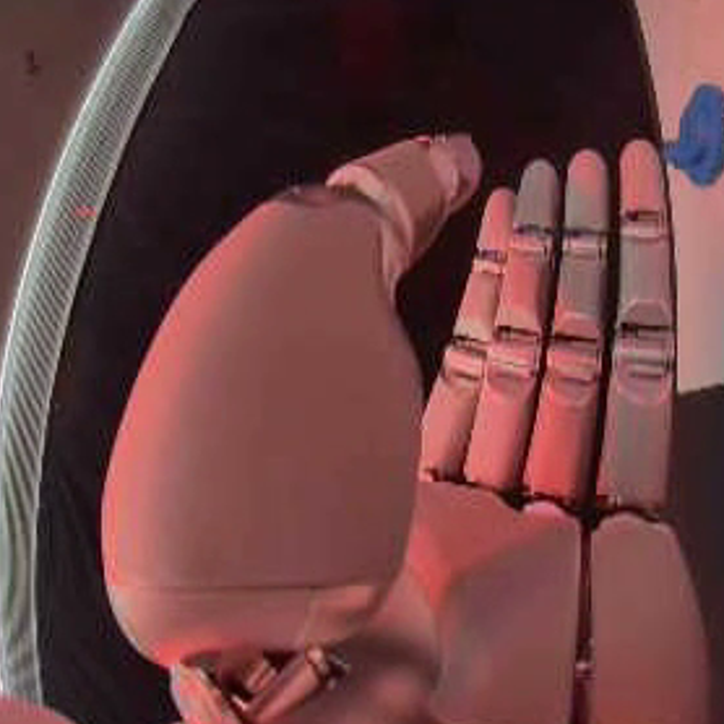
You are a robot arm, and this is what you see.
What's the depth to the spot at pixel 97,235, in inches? 42.4 inches.
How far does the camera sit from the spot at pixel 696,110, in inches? 5.7 inches.
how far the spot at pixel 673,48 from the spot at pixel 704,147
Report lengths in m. 0.117 meters.
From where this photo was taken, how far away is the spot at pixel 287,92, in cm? 78.2 centimeters.
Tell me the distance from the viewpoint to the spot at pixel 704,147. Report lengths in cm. 14.7 centimeters.
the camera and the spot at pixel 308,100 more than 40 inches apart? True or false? False.
